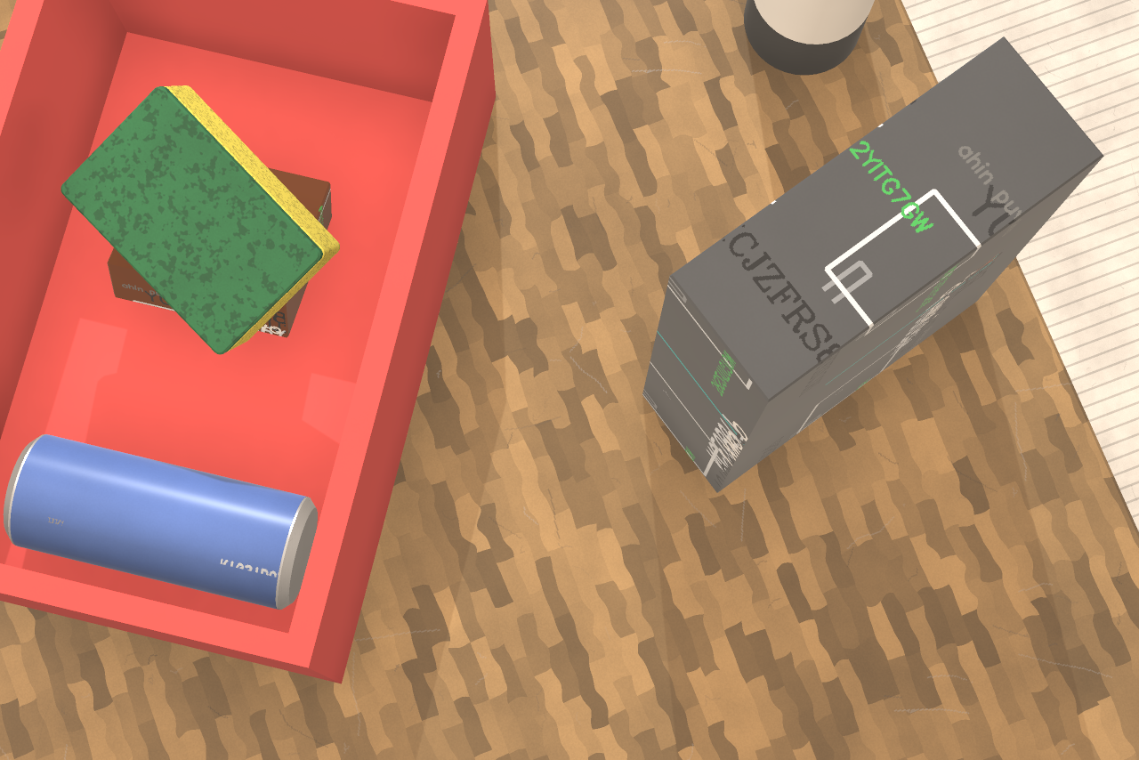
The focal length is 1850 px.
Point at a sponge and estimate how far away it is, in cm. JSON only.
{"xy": [199, 217], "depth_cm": 80.8}
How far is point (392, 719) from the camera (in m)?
0.86
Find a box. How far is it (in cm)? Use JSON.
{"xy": [860, 262], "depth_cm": 68.8}
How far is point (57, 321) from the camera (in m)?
0.90
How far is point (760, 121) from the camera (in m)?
0.93
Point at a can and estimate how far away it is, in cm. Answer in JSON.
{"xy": [160, 521], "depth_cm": 82.6}
